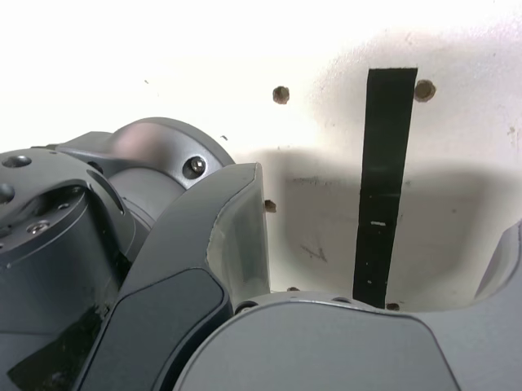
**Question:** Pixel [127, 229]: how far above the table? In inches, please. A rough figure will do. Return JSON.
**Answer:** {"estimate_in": 3}

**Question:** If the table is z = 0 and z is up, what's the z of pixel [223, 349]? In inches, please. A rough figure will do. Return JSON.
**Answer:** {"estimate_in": 5}

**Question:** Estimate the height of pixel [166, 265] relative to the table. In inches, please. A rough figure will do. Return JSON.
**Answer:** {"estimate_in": 4}

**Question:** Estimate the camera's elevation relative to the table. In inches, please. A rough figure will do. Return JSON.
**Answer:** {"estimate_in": 6}

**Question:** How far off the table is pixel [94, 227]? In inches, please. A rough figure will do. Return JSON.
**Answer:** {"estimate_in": 4}

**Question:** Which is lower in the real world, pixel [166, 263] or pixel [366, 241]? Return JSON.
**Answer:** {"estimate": "pixel [366, 241]"}

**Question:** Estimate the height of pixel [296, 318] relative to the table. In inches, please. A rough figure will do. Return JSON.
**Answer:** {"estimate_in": 5}

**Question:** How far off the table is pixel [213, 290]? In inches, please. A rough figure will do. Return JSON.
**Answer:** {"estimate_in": 4}

